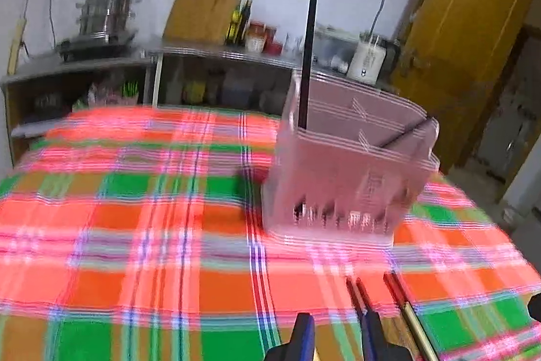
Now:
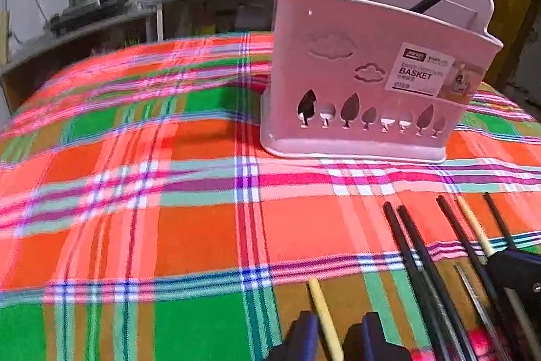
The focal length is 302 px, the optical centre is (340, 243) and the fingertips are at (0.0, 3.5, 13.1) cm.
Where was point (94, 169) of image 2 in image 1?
[138, 227]
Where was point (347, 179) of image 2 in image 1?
[323, 260]
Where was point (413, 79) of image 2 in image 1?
[372, 193]
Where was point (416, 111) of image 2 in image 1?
[373, 214]
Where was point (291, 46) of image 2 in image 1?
[293, 165]
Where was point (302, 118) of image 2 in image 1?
[295, 215]
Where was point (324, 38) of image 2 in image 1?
[317, 165]
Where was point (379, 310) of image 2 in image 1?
[346, 355]
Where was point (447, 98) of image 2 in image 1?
[395, 205]
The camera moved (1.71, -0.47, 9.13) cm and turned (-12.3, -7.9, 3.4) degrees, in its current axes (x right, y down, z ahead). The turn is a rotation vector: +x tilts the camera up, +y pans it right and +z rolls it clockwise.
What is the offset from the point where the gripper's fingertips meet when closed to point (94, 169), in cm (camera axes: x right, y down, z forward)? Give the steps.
In image 1: (138, 227)
Lens distortion: too large to triangulate
Depth ≈ 14.8 cm
Right of the camera ≈ -16.7 cm
Down from the camera ≈ -5.0 cm
Offset = (right, down, depth) - fingertips = (-16.7, -5.0, 14.8) - (0.0, 3.5, 13.1) = (-16.7, -8.5, 1.7) cm
Between the fingers? no
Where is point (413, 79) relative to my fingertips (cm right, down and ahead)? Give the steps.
In image 1: (372, 193)
Lens distortion: too large to triangulate
Depth ≈ 16.3 cm
Right of the camera ≈ 4.5 cm
Down from the camera ≈ -10.2 cm
Offset = (right, down, depth) - fingertips = (4.5, -10.2, 16.3) - (0.0, 3.5, 13.1) = (4.5, -13.7, 3.2) cm
Between the fingers? no
